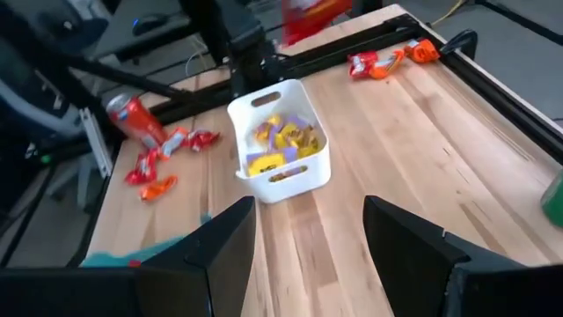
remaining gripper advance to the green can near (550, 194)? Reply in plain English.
The fingertips would draw level with the green can near (550, 194) after a forward move of 18.8 cm.
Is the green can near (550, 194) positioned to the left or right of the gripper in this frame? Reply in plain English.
To reach the green can near (550, 194), the hand has to go right.
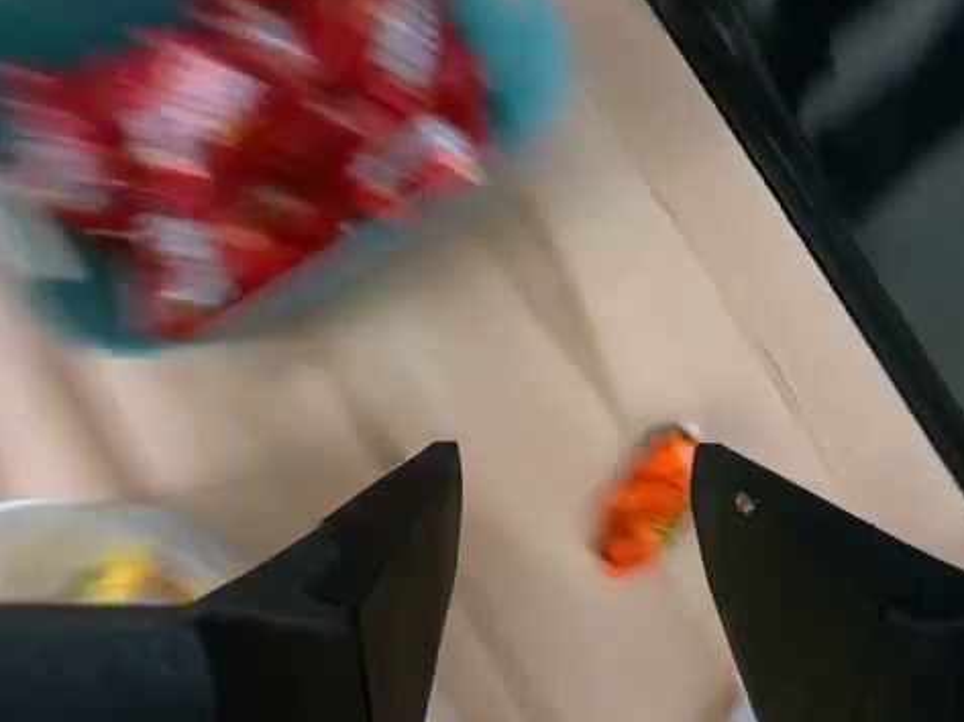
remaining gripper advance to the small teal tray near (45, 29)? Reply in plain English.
The fingertips would draw level with the small teal tray near (45, 29) after a forward move of 17.3 cm.
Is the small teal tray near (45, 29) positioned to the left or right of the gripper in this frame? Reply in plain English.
To reach the small teal tray near (45, 29), the hand has to go left.
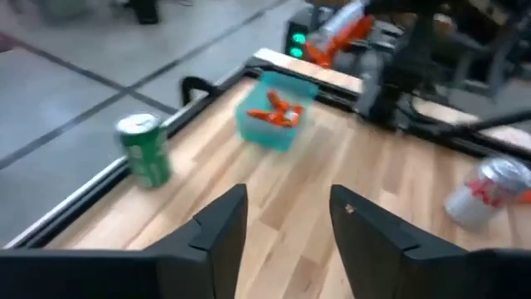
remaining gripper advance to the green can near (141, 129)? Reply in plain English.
The fingertips would draw level with the green can near (141, 129) after a forward move of 26.6 cm.
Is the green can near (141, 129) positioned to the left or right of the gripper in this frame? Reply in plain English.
To reach the green can near (141, 129), the hand has to go left.
